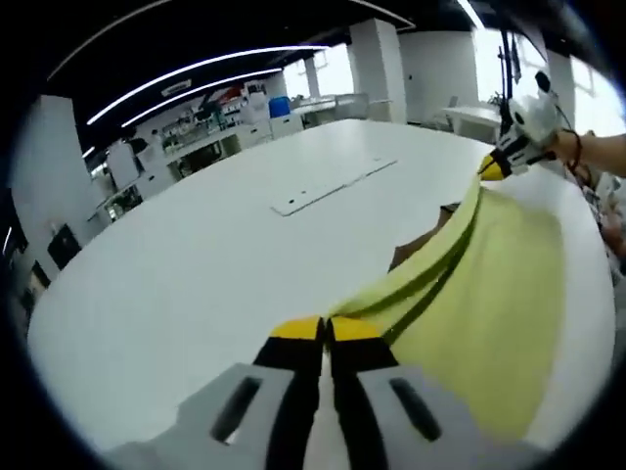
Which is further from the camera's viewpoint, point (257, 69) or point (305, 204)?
point (257, 69)

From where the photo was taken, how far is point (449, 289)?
0.158 metres

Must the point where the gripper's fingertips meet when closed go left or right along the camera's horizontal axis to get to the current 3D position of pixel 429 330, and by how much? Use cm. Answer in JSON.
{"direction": "right", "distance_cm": 8.6}

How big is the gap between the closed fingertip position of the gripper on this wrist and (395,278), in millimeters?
71

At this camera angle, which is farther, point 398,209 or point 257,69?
point 257,69

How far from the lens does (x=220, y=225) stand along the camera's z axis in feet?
1.075

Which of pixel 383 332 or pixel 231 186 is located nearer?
pixel 383 332

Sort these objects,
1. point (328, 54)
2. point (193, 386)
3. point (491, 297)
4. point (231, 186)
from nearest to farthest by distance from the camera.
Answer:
point (193, 386), point (491, 297), point (231, 186), point (328, 54)

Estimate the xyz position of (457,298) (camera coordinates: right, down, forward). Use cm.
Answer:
(12.0, 6.0, 14.9)

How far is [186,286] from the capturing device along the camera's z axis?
22.1cm

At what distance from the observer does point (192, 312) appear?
18.7cm

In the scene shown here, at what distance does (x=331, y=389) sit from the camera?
11.9 cm

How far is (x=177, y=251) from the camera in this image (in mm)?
287

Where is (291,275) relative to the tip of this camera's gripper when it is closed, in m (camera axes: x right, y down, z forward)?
(-0.030, -0.002, 0.094)

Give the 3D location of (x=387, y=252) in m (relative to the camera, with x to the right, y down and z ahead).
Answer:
(0.073, 0.024, 0.224)

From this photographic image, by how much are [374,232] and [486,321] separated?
0.170 meters

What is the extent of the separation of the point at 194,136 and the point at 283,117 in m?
2.116

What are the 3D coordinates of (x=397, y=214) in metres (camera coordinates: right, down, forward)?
(0.105, -0.022, 0.276)

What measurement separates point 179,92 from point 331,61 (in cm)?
450.6

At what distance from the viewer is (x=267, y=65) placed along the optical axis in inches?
199.87

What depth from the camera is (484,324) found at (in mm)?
125

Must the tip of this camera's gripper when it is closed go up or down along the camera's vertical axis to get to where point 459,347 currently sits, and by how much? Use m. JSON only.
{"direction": "down", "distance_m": 0.042}

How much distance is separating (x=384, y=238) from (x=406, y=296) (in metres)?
0.102

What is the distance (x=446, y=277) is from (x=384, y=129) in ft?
2.407

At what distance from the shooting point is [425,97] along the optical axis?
3695mm

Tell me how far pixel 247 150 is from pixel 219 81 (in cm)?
633.9

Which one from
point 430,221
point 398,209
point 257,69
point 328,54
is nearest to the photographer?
point 430,221
